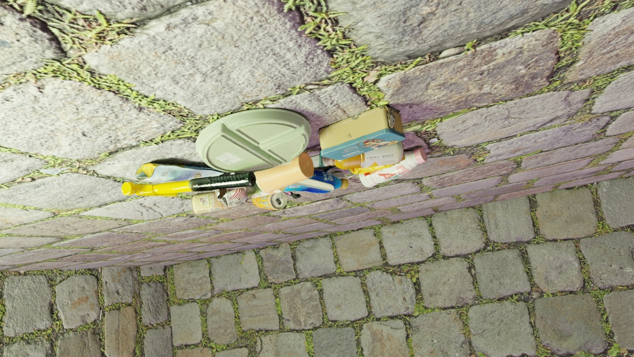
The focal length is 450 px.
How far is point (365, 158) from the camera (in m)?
1.049
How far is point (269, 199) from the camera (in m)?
1.367
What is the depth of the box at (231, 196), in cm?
124.1
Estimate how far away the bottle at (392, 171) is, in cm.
128.2
